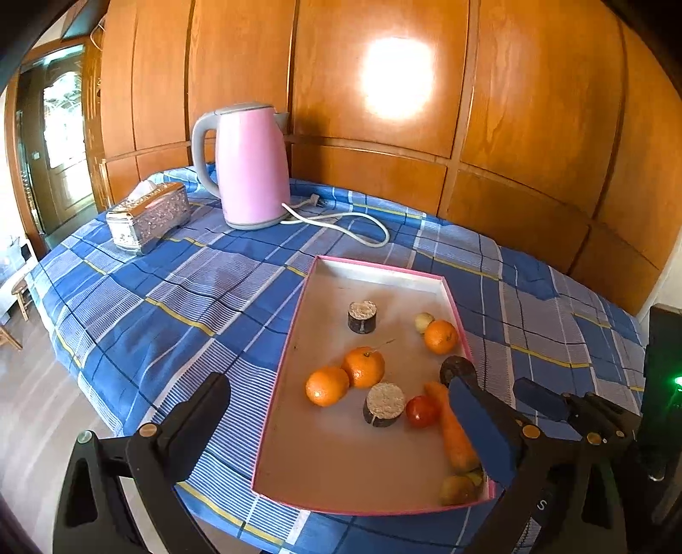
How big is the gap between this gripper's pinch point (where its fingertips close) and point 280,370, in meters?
0.10

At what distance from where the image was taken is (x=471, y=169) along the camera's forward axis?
0.46 meters

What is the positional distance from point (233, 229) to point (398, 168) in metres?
0.37

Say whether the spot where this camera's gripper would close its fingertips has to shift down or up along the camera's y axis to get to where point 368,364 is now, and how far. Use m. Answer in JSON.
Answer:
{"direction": "down", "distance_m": 0.025}

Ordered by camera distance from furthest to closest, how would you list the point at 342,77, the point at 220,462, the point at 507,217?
the point at 507,217 → the point at 342,77 → the point at 220,462

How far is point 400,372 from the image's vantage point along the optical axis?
0.26 meters

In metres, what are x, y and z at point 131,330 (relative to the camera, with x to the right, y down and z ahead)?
(-0.270, 0.043, 0.261)

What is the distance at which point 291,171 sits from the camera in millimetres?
593

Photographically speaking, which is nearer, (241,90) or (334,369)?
(334,369)

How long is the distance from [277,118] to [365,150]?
216 mm

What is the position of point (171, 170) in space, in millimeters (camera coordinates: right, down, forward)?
(-562, -424, 674)

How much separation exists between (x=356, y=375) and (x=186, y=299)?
252 mm

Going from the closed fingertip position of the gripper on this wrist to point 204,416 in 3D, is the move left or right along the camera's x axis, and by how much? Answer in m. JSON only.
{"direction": "left", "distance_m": 0.048}

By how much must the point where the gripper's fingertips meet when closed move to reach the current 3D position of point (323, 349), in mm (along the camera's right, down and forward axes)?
(-16, 21, 144)

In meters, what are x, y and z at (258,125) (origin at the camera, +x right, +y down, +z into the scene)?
(-0.137, -0.294, 0.365)

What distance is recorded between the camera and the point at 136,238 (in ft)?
1.25

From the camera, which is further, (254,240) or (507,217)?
(507,217)

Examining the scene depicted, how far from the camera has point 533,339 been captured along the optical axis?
315mm

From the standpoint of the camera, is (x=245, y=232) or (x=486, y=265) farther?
(x=245, y=232)

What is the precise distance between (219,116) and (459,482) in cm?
59.5

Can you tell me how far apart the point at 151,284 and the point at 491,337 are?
1.687ft

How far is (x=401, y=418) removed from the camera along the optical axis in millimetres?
218

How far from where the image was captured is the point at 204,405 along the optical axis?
8.0 cm

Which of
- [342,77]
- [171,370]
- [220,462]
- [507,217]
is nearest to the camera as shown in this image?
[220,462]

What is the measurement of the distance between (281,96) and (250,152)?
243 millimetres

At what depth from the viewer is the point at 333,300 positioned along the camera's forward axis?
33.4 centimetres

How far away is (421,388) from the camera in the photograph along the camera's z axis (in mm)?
246
